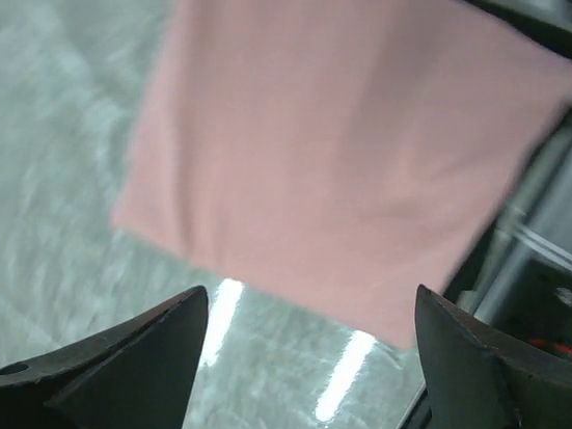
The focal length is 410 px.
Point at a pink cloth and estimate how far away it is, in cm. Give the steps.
Location: (328, 148)
Endpoints: (158, 65), (500, 203)
Span in pixels = √((500 - 158)² + (203 - 65)²) = 369 px
Physical span ≈ 23.3 cm
Depth = focal length · physical span / span in pixels = 410 · 23.3 / 369 = 25.9 cm
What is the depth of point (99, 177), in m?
0.33
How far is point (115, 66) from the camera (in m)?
0.30
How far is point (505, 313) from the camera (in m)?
0.32
